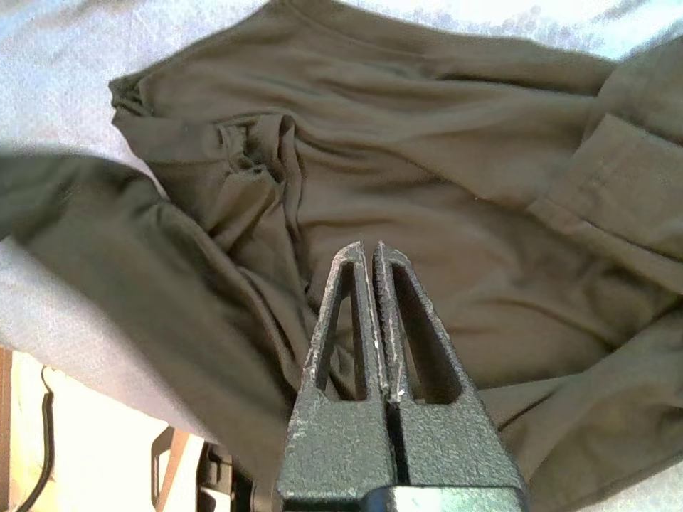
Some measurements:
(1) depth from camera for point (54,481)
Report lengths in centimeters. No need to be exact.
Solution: 158 cm
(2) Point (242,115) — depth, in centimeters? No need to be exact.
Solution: 36 cm
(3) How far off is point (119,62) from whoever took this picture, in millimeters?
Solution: 410 mm
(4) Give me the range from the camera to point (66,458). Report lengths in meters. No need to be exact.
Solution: 1.56 m
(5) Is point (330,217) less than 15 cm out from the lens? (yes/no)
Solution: no
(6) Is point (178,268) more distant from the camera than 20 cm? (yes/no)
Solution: yes
